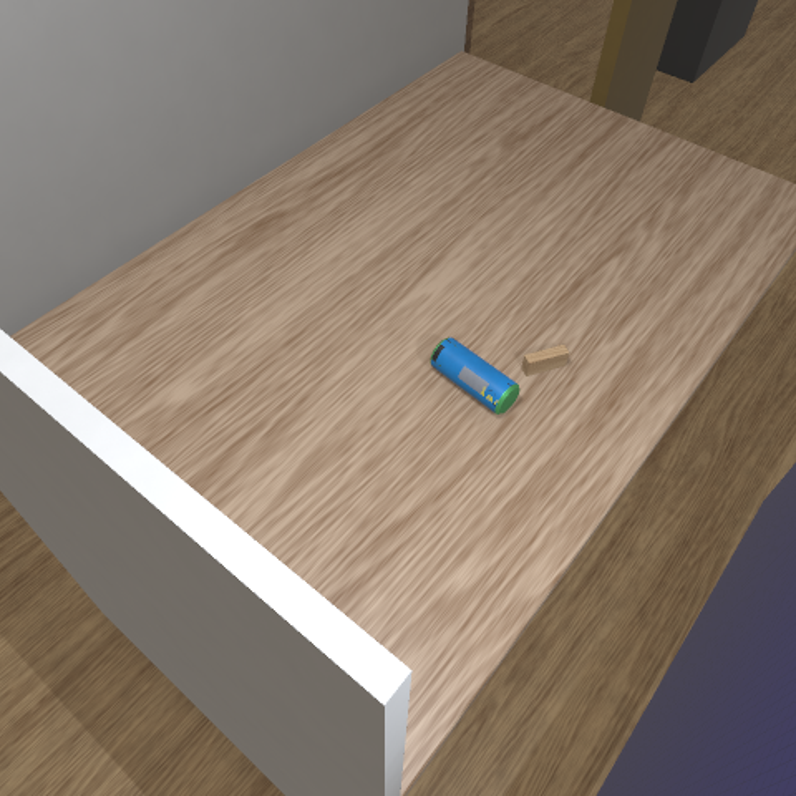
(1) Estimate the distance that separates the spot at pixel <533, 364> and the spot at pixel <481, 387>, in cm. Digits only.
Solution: 10.1
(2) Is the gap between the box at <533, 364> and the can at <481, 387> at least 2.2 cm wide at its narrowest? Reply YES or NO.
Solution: YES
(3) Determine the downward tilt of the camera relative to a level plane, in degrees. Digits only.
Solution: 52
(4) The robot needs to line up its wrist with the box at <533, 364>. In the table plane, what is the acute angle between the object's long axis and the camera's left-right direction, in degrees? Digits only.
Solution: 20
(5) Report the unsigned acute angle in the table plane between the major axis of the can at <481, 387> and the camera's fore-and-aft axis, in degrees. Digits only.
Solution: 46
